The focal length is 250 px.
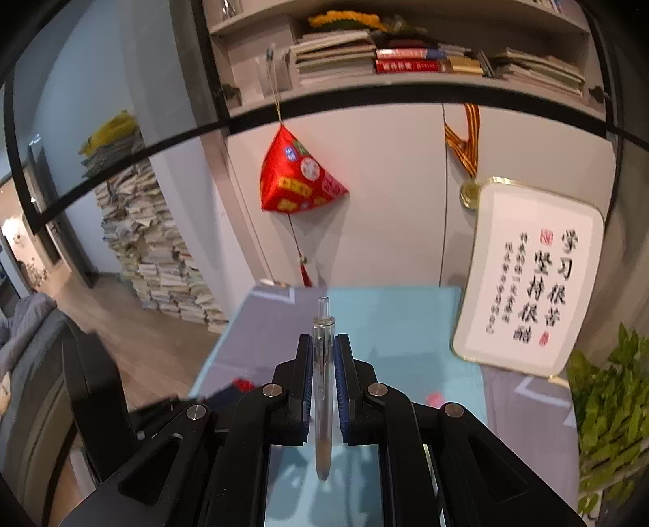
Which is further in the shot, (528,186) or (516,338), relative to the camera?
(516,338)

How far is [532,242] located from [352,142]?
400 mm

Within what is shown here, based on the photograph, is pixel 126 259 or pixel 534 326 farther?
pixel 126 259

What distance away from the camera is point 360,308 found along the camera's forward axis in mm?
418

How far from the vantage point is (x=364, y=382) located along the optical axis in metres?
0.085

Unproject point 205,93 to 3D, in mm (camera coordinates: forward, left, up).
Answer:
(441, 286, 449)

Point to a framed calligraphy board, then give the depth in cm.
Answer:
(527, 276), 22.9 cm

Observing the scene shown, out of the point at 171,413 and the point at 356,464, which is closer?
the point at 171,413

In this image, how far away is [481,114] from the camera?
349 millimetres

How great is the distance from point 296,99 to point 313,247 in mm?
390

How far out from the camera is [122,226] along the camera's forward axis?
93.4cm

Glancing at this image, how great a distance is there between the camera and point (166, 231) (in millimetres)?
838

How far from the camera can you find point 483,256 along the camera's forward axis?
25.9 centimetres

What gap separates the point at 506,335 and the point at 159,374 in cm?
134.9

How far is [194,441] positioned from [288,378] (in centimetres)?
4.4

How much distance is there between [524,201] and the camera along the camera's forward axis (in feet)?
0.700

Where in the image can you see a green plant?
(609, 405)

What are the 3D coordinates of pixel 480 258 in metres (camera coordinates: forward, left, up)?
(0.262, -0.193, 0.023)

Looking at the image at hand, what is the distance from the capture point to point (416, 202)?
20.53 inches

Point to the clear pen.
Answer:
[323,320]
